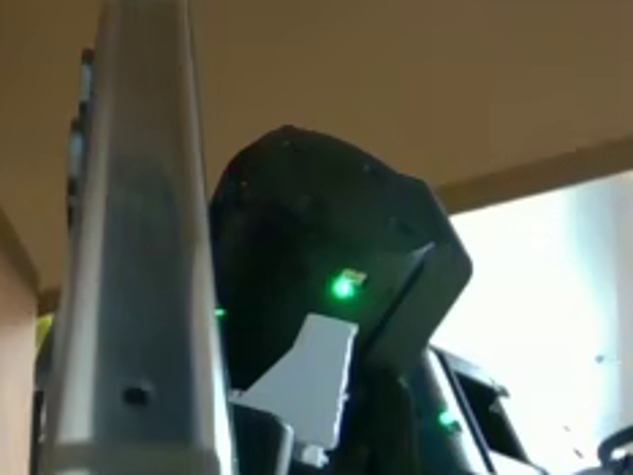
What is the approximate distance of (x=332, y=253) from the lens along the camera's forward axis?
0.774 ft

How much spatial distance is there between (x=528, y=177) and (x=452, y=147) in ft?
0.27

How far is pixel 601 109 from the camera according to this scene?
872 mm

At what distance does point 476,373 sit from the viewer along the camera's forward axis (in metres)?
0.36

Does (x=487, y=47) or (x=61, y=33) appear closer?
(x=61, y=33)

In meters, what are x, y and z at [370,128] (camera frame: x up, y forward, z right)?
(0.100, 0.851, 0.045)

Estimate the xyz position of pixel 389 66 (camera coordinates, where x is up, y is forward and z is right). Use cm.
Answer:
(15.0, 81.9, 6.0)

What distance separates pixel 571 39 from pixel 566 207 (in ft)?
8.43

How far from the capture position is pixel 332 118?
83.7cm

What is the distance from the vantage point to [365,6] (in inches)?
30.82

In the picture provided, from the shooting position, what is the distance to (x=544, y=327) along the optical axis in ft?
11.79

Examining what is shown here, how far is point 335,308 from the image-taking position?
24.3cm

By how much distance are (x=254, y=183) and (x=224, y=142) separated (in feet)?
1.99

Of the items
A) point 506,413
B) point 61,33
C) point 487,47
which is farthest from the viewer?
point 487,47

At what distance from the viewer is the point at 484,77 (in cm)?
83.7

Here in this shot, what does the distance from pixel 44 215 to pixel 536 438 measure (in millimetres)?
652

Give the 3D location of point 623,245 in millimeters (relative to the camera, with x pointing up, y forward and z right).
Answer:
(-37, 3428, 1070)

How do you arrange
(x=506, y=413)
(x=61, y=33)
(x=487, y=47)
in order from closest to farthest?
(x=506, y=413) → (x=61, y=33) → (x=487, y=47)

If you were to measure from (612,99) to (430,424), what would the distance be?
638mm

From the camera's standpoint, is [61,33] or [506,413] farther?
[61,33]

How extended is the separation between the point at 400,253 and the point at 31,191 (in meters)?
0.70

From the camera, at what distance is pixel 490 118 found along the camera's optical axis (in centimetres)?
86.3
